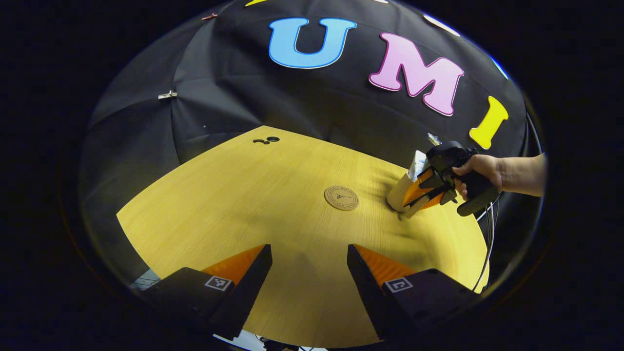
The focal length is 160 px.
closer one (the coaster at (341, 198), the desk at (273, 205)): the desk
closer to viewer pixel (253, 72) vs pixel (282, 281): pixel (282, 281)
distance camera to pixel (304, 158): 20 in
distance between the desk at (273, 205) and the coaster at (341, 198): 6 in
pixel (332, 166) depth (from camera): 20 in
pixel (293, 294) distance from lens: 7 in
